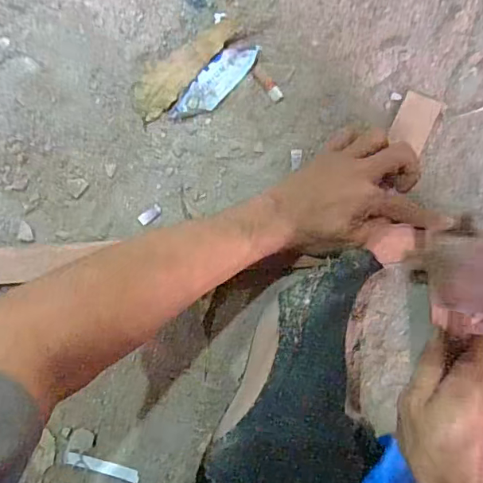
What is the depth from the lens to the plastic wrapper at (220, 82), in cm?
47.0
